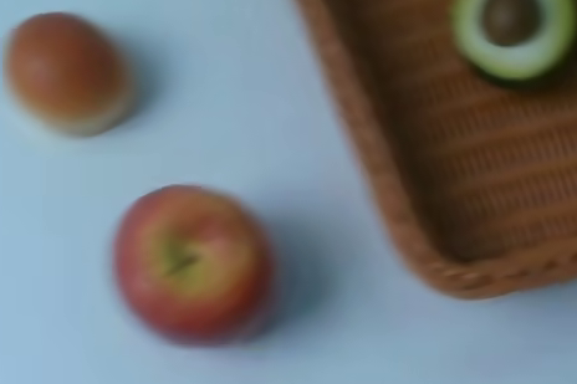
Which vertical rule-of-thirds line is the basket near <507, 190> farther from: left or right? Left
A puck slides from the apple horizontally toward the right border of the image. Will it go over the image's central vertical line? Yes
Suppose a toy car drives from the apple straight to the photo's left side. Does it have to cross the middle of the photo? No
